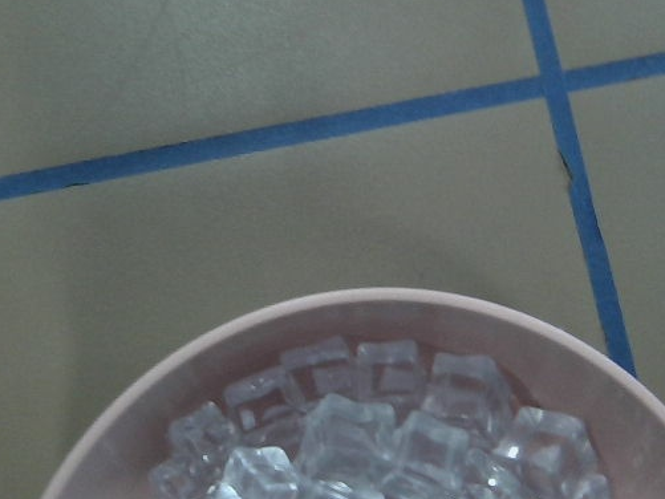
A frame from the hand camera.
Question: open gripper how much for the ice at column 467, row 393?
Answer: 2.8 cm

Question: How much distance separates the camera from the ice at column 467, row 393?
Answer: 20.1 cm

